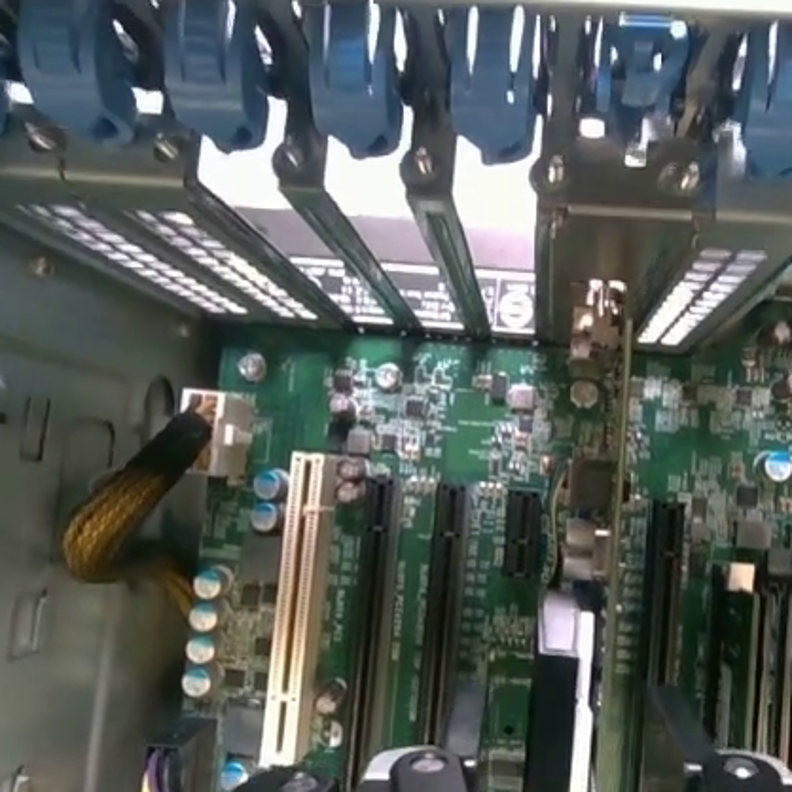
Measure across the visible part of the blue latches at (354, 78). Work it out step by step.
Physical size ≈ 1.2 cm
Edges: (310, 82), (397, 75)
Size in the image = √((397 − 310)² + (82 − 75)²) = 87 px
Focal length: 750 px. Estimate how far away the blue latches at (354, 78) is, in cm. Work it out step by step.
Distance from the camera = focal length × physical size ÷ size in the image = 750 × 1.2 ÷ 87 = 10.3 cm
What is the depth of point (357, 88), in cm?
10.2
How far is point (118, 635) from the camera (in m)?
0.195
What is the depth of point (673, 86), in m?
0.107
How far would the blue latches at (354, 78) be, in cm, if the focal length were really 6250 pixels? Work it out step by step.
Distance from the camera = focal length × physical size ÷ size in the image = 6250 × 1.2 ÷ 87 = 86.2 cm
